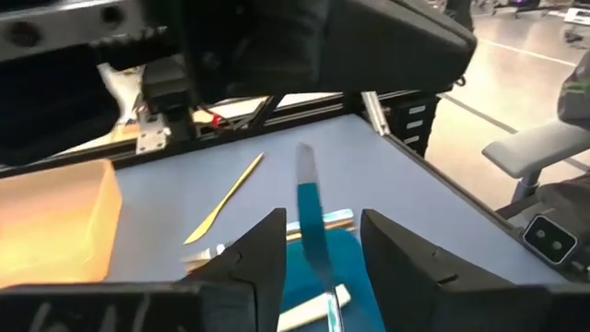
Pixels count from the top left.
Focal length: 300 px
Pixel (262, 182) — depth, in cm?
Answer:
I'd say 48 cm.
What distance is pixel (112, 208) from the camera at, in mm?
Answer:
Around 409 mm.
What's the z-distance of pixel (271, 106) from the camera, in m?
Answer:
Depth: 0.59 m.
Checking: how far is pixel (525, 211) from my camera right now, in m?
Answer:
That's 0.65 m.
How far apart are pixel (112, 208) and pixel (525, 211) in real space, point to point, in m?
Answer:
The distance is about 0.80 m.
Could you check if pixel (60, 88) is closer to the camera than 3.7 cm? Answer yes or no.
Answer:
No
